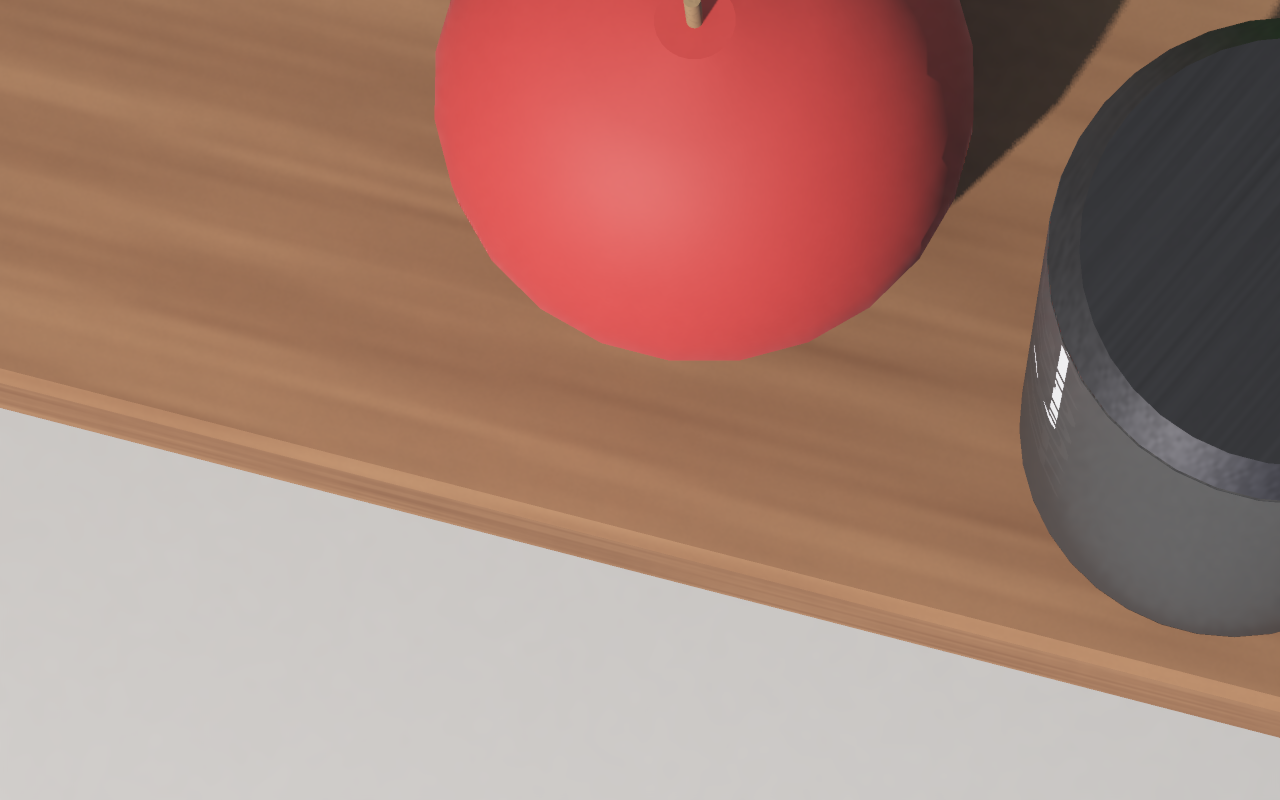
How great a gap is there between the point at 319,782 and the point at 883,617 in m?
0.817

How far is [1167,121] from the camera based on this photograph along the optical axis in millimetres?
584

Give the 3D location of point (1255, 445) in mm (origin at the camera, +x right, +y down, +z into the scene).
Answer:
(80, 6, 574)

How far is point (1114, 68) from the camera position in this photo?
2.335ft

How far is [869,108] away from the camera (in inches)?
25.29

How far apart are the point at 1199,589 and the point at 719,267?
85 mm

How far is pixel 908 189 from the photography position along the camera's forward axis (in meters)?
0.652

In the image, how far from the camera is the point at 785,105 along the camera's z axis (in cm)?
63.7

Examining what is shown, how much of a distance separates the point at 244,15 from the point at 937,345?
126 millimetres

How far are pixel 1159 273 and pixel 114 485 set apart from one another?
982 millimetres

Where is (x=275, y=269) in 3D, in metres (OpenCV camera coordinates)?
(-0.059, -0.021, 0.712)

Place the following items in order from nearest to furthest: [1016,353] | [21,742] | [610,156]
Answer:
[610,156]
[1016,353]
[21,742]

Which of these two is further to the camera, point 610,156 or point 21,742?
point 21,742

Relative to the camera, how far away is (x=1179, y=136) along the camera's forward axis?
0.583 meters

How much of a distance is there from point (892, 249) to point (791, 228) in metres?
0.022

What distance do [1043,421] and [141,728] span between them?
90.6 centimetres

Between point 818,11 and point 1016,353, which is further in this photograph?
point 1016,353

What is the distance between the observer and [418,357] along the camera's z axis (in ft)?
2.322

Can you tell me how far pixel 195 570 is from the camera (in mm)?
1520

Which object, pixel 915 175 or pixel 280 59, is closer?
pixel 915 175

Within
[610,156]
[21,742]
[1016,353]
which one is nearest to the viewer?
[610,156]

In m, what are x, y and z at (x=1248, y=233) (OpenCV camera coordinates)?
(0.080, -0.022, 0.580)

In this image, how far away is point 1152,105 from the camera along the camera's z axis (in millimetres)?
584
